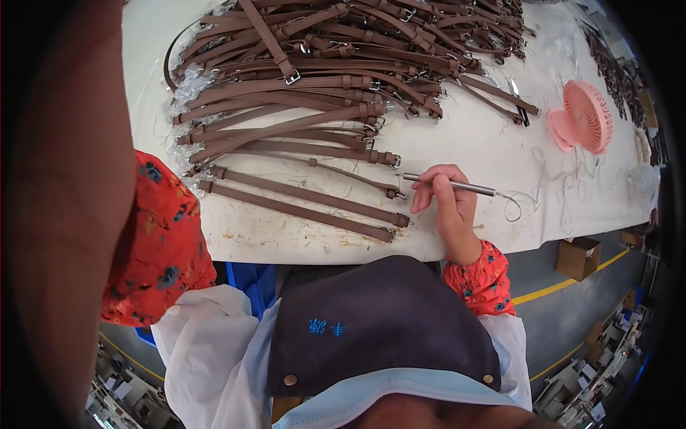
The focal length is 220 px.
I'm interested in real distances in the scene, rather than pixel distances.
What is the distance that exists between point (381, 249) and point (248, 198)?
227 mm

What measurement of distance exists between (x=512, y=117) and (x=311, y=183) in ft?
1.30

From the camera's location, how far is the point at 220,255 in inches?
13.47

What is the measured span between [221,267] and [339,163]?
1.628ft

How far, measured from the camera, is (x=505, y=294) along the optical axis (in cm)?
26.9

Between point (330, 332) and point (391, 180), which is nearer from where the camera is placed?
point (330, 332)

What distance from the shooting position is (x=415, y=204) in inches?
10.89

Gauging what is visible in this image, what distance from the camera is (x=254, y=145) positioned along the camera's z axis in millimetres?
315

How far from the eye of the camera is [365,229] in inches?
12.67

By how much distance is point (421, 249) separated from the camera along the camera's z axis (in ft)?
1.08

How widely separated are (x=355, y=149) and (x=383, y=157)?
0.04 metres

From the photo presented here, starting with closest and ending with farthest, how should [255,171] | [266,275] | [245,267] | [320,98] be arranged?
1. [320,98]
2. [255,171]
3. [245,267]
4. [266,275]

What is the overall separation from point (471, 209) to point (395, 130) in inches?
6.50

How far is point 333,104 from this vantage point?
295mm

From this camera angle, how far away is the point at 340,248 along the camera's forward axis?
0.34m

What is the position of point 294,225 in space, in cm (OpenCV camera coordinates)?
(-6.8, 1.3, 33.4)

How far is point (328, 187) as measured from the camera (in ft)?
1.07

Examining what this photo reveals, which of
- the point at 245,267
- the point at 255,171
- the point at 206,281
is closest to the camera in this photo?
the point at 206,281

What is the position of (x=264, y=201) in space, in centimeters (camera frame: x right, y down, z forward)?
(-11.8, -2.4, 33.3)

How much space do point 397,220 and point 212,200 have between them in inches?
12.11

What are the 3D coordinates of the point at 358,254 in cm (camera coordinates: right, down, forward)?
(3.2, 5.7, 33.5)

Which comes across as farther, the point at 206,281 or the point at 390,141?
the point at 390,141

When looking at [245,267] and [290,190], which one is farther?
[245,267]
